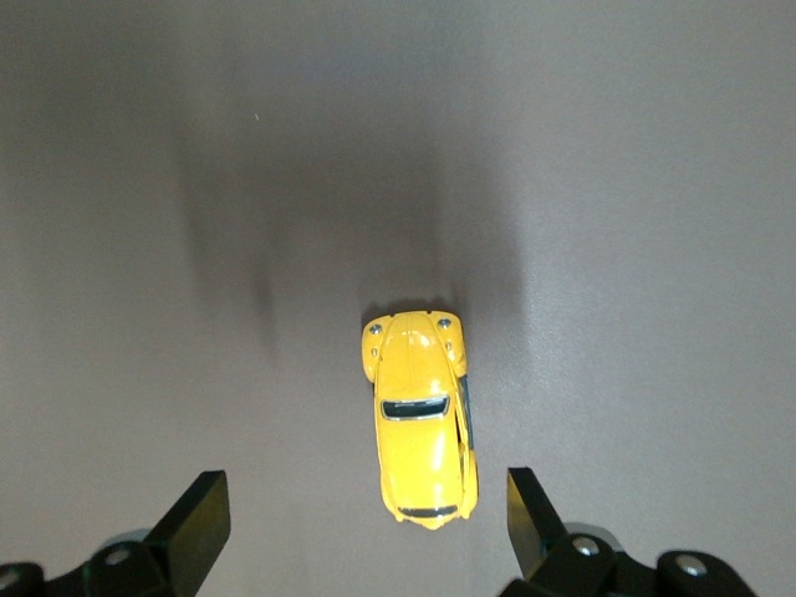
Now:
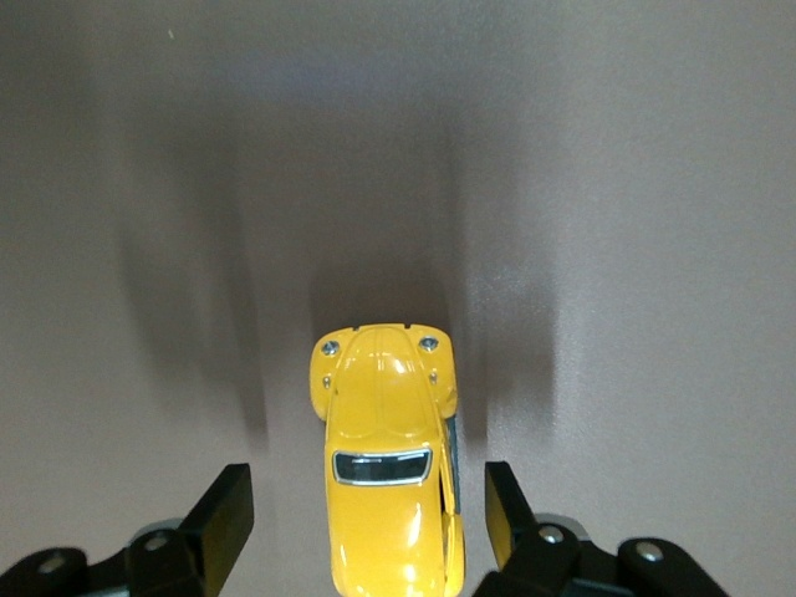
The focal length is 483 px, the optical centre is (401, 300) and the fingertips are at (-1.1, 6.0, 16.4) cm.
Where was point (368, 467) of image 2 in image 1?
[405, 409]
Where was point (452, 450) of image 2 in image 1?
[465, 402]
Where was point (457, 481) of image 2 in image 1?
[469, 424]
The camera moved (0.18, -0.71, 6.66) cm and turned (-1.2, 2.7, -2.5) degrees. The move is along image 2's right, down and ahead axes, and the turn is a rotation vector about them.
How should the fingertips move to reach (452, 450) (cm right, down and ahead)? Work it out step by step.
Same point in image 1: (465, 402)
Lens distortion: small
Corrected for the turn = (465, 402) rotated by (1.2, -2.7, 2.5) degrees = (438, 393)
Parallax in y = 393 - 450 = -57 px
Pixels from centre = 393 - 300 = 93 px
Depth = (focal length * move down - pixels from centre * move ahead) / parallax = (483 * (-0.71) - 93 * 6.66) / (-57) = (-342.93 - 619.38) / (-57) = -962.31 / (-57) = 16.9 cm
Right of the camera = (x - centre x) * depth / focal length = (452 - 401) * 16.9 / 483 = 1.8 cm
Down from the camera = (y - centre y) * depth / focal length = (450 - 300) * 16.9 / 483 = 5.2 cm
Offset = (right, down, depth) - fingertips = (1.8, 5.2, 16.9) - (-1.1, 6.0, 16.4) = (2.9, -0.8, 0.5) cm
Would closing now pinch that exact spot? maybe
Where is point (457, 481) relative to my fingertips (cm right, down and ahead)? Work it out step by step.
Same point in image 1: (469, 424)
Lens distortion: small
Corrected for the turn = (469, 424) rotated by (1.2, -2.7, 2.5) degrees = (440, 415)
Parallax in y = 415 - 481 = -66 px
Pixels from centre = 415 - 300 = 115 px
Depth = (focal length * move down - pixels from centre * move ahead) / parallax = (483 * (-0.71) - 115 * 6.66) / (-66) = (-342.93 - 765.9) / (-66) = -1108.83 / (-66) = 16.8 cm
Right of the camera = (x - centre x) * depth / focal length = (457 - 401) * 16.8 / 483 = 1.9 cm
Down from the camera = (y - centre y) * depth / focal length = (481 - 300) * 16.8 / 483 = 6.3 cm
Offset = (right, down, depth) - fingertips = (1.9, 6.3, 16.8) - (-1.1, 6.0, 16.4) = (3.0, 0.3, 0.4) cm
Would closing now pinch that exact spot? maybe
